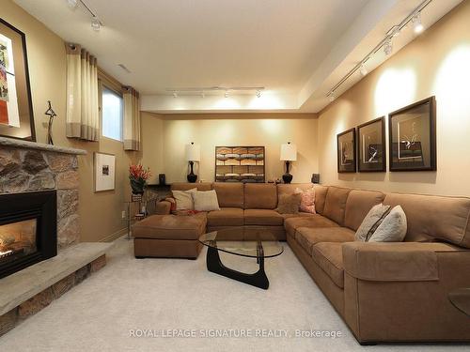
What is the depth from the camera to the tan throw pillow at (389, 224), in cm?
180.4
